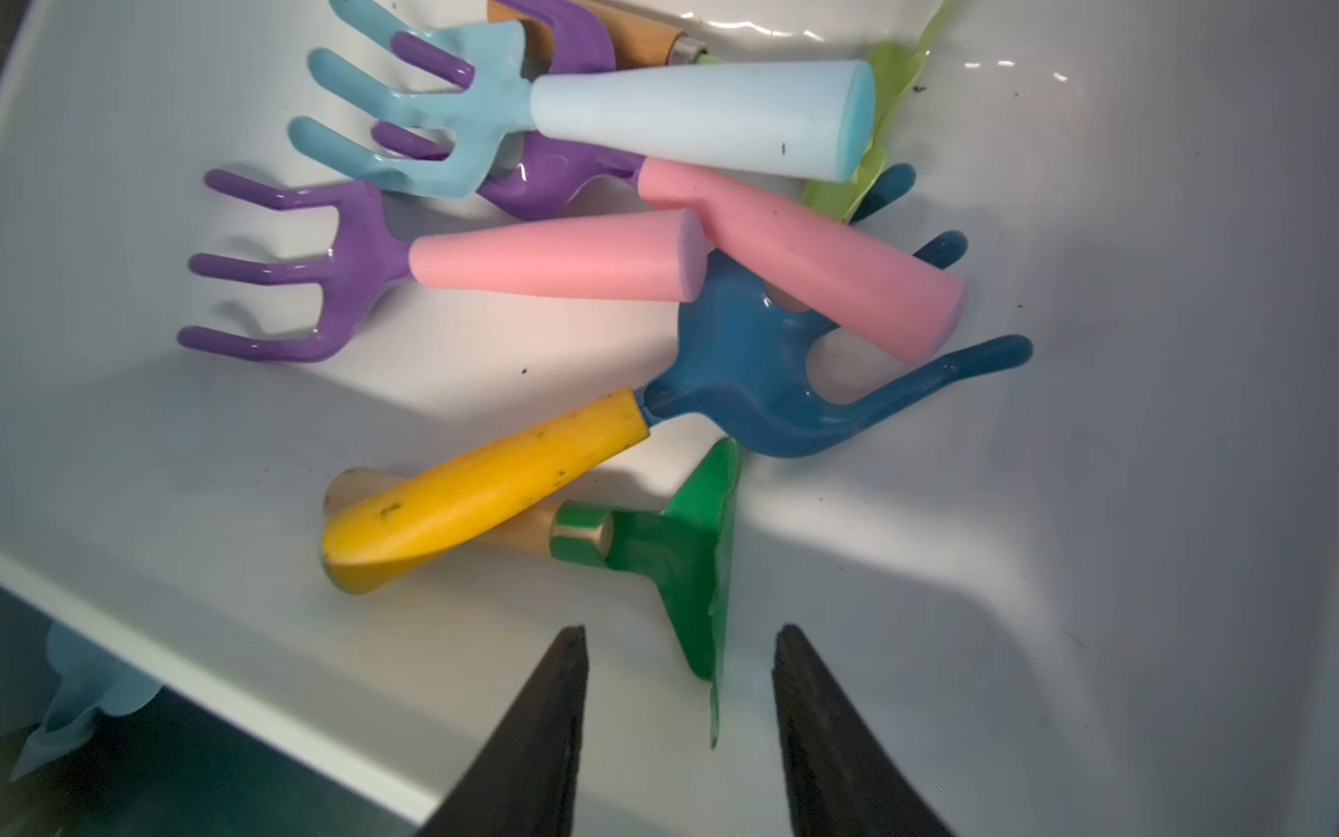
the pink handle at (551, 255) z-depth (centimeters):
14
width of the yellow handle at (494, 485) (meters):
0.02
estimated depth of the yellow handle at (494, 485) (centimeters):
13
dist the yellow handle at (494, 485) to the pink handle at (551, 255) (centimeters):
6
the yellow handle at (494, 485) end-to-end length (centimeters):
9
